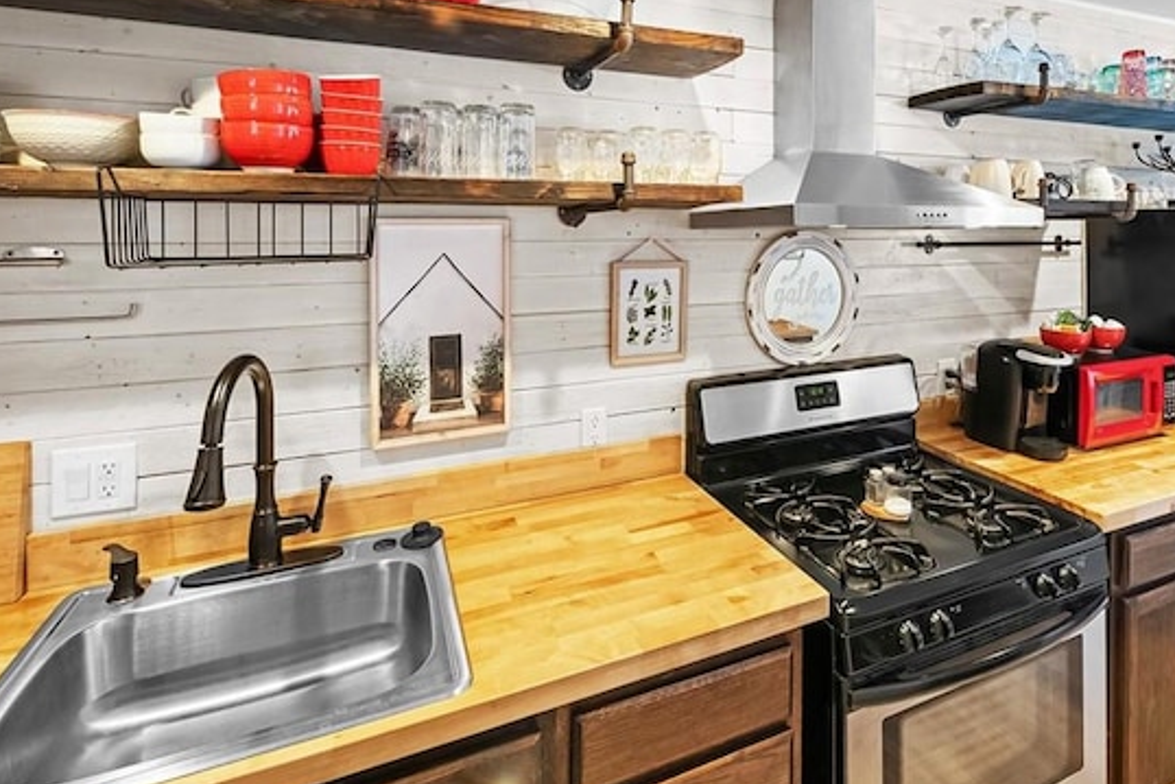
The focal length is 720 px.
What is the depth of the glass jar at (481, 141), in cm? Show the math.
Opposite edges: (479, 103), (479, 177)
True size ~ 15.0 cm
Apparent size = 177 - 103 = 74 px
Distance from the camera = focal length * true size / apparent size = 720 * 15.0 / 74 = 145.9 cm
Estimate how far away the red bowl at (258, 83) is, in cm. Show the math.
Opposite edges: (216, 81), (312, 84)
True size ~ 15.7 cm
Apparent size = sqrt((312 - 216)**2 + (84 - 81)**2) = 96 px
Distance from the camera = focal length * true size / apparent size = 720 * 15.7 / 96 = 117.8 cm
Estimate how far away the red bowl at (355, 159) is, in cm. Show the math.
Opposite edges: (320, 157), (382, 158)
True size ~ 10.7 cm
Apparent size = sqrt((382 - 320)**2 + (158 - 157)**2) = 62 px
Distance from the camera = focal length * true size / apparent size = 720 * 10.7 / 62 = 124.3 cm
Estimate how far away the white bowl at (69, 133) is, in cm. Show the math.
Opposite edges: (7, 134), (138, 141)
True size ~ 20.3 cm
Apparent size = sqrt((138 - 7)**2 + (141 - 134)**2) = 131 px
Distance from the camera = focal length * true size / apparent size = 720 * 20.3 / 131 = 111.6 cm
